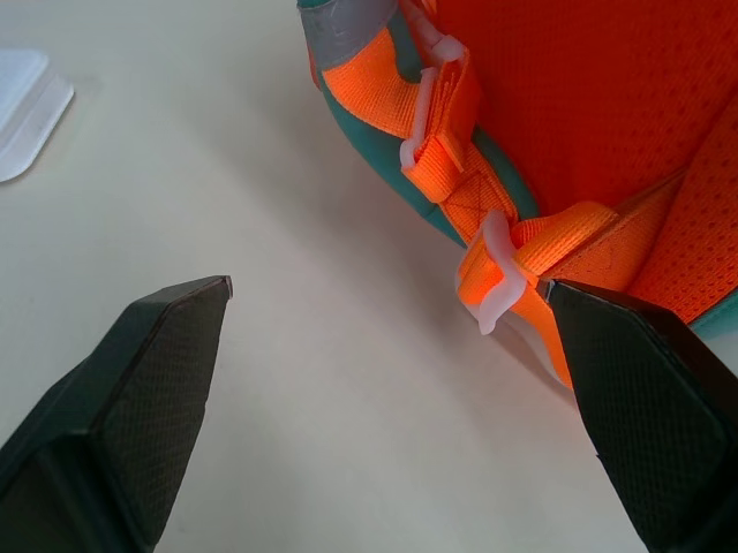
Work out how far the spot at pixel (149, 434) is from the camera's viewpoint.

The camera is separated from the spot at pixel (149, 434) by 6.5 cm.

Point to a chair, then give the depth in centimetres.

I can't spot any chair.

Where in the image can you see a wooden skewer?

This photo doesn't show any wooden skewer.

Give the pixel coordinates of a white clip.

(509, 288)

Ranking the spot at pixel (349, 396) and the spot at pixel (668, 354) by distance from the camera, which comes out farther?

Of the spot at pixel (349, 396) and the spot at pixel (668, 354), the one sitting further away is the spot at pixel (349, 396).

